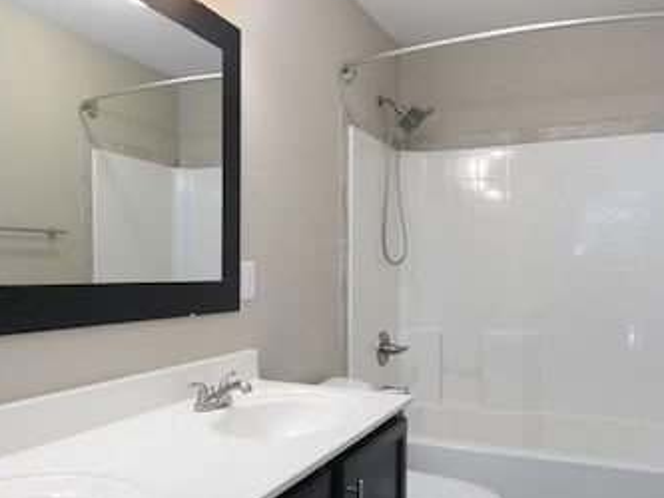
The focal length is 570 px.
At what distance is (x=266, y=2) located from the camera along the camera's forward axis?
6.49 ft

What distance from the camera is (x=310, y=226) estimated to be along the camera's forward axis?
2238 mm

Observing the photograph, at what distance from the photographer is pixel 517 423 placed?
2.93m

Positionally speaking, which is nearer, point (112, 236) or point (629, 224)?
point (112, 236)

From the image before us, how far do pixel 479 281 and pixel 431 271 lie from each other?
271 mm

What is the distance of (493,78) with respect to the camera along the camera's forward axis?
10.3 feet

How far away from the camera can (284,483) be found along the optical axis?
969 mm

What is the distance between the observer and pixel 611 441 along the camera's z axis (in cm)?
278

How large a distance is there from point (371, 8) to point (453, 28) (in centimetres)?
50

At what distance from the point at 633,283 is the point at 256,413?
2115 millimetres

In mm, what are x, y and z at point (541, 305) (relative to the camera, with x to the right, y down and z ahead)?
(1099, 301, 2977)

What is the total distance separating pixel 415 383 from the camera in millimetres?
3152

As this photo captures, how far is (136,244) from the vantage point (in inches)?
56.1

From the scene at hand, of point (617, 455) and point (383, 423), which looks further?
point (617, 455)

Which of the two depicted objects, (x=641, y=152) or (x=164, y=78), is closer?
(x=164, y=78)

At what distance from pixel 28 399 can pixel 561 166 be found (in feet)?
8.69

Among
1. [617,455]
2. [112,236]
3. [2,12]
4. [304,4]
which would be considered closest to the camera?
[2,12]

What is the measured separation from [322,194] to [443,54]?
1.42 metres

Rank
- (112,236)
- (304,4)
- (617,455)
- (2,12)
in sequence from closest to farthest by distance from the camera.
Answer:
(2,12) → (112,236) → (304,4) → (617,455)

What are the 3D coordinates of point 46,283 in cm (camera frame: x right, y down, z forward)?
(-60, 7, 118)

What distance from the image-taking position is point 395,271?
10.3ft

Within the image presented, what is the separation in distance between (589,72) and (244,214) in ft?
6.87

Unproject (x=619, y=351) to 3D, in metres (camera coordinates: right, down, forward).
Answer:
(1.42, 0.51, 2.81)
